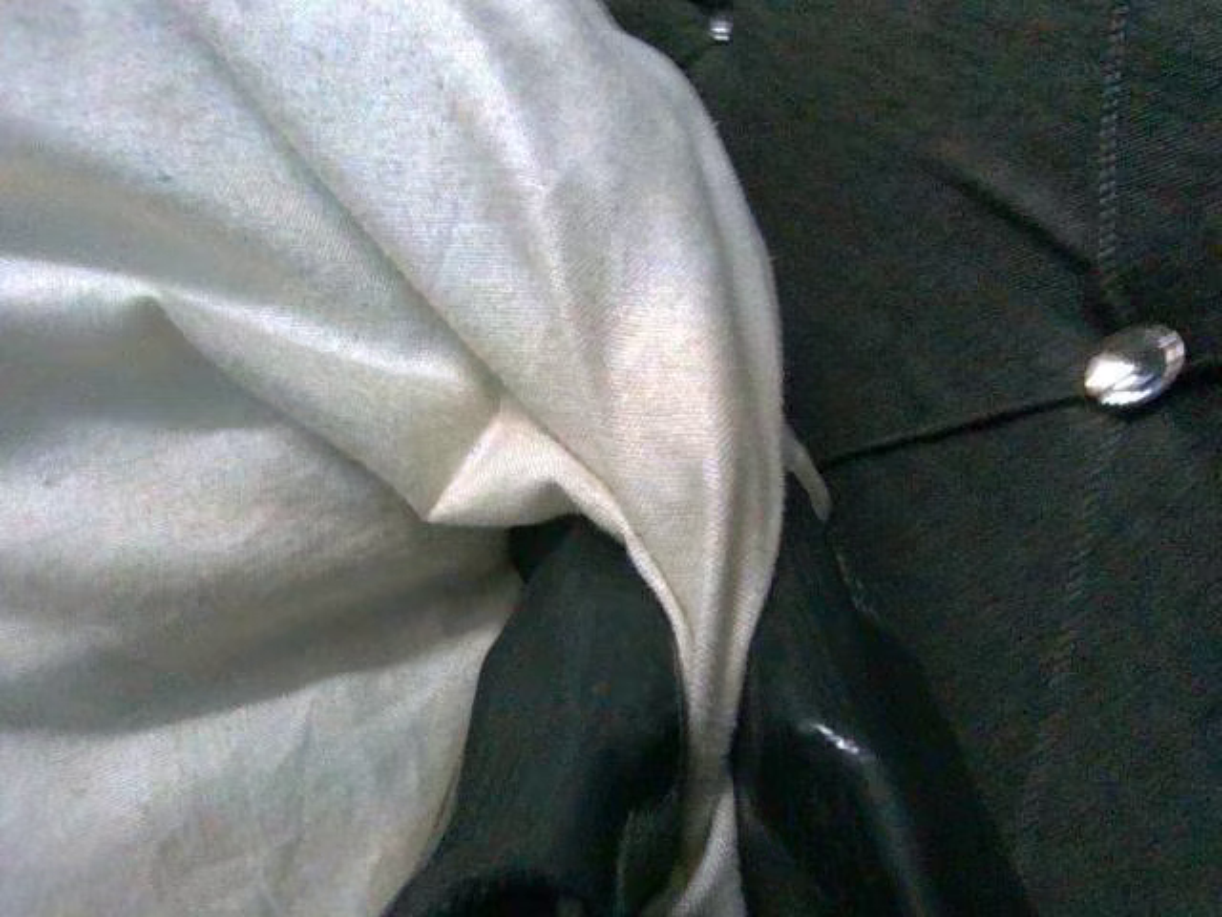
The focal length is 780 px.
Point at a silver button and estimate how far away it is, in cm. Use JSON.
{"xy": [1137, 363], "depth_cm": 19.0}
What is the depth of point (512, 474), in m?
0.07
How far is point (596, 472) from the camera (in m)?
0.07
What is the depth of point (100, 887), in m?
0.07
